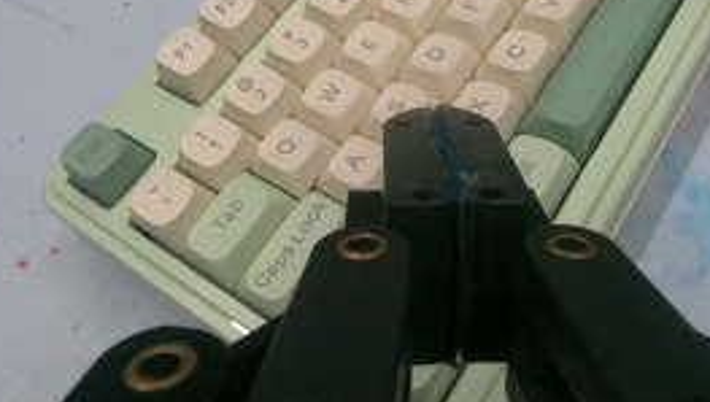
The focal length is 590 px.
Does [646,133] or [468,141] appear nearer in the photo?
[468,141]

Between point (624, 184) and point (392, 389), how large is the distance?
0.103m

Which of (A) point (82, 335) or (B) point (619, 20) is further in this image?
(A) point (82, 335)

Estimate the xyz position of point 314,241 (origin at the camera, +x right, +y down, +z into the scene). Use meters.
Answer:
(-0.009, 0.009, 0.139)

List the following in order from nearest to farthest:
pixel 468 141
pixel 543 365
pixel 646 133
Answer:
pixel 543 365, pixel 468 141, pixel 646 133

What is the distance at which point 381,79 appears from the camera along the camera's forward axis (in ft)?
0.524

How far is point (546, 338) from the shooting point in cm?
6.6

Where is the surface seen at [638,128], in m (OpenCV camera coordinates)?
(0.070, -0.018, 0.138)

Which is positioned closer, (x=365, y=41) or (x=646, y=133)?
(x=646, y=133)

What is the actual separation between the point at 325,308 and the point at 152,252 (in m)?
0.101

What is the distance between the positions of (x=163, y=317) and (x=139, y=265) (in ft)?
0.091

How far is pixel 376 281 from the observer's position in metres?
0.070

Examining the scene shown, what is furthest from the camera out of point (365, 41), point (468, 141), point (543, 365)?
point (365, 41)

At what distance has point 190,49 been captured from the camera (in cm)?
17.2

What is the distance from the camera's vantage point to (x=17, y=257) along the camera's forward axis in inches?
8.05

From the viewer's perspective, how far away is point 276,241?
0.142 metres

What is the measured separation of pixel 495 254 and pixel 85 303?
15.0 centimetres

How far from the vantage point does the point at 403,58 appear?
162 mm

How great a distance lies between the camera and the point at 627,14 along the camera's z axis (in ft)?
0.483

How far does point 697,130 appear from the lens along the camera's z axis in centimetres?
15.5

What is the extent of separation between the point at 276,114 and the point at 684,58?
10.8cm

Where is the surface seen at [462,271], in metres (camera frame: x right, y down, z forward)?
(0.015, 0.010, 0.082)

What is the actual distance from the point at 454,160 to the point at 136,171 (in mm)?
106
